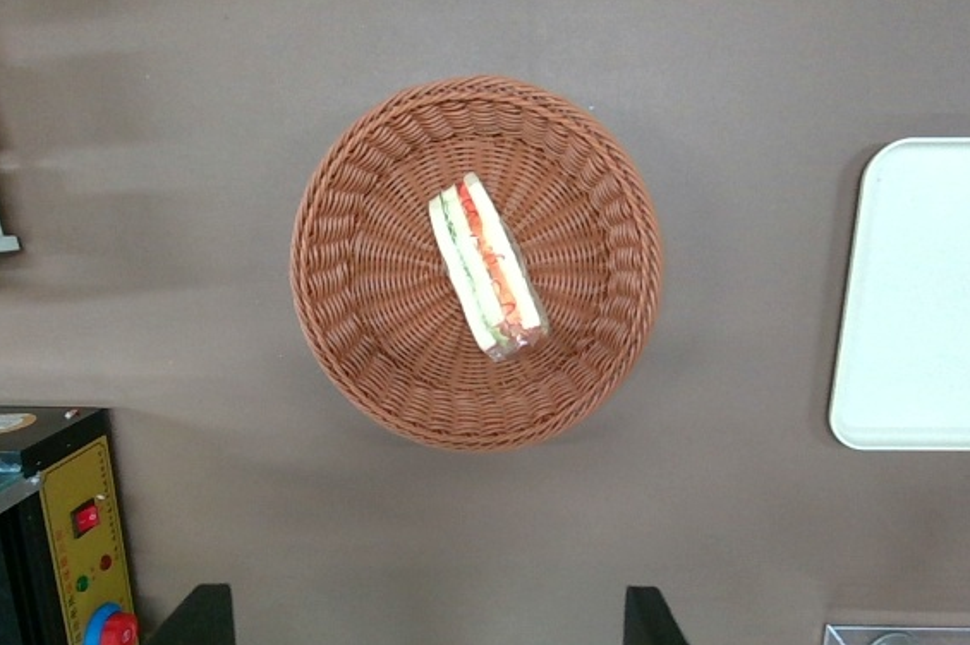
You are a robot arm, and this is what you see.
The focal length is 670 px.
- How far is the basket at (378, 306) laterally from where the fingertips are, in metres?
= 0.077 to the left
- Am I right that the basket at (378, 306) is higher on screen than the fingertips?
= yes
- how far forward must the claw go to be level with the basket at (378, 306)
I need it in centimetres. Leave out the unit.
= 43.1
